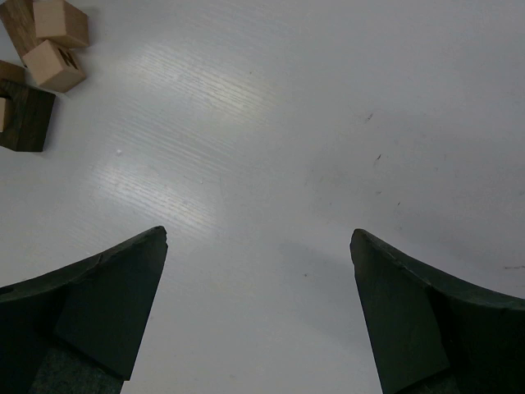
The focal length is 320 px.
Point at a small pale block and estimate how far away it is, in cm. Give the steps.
Position in the image: (53, 65)
Edges: (35, 80), (74, 54)
Apparent size = sqrt((74 - 35)^2 + (80 - 54)^2) = 47 px
Actual size ≈ 4.1 cm
Depth = focal length * actual size / apparent size = 320 * 4.1 / 47 = 27.9 cm
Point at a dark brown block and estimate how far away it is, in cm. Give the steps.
Position in the image: (25, 135)
Edges: (13, 149), (28, 86)
Apparent size = sqrt((28 - 13)^2 + (149 - 86)^2) = 65 px
Actual size ≈ 5.9 cm
Depth = focal length * actual size / apparent size = 320 * 5.9 / 65 = 29.0 cm
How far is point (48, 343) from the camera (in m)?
0.073
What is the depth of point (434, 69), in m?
0.266
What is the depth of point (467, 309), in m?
0.060
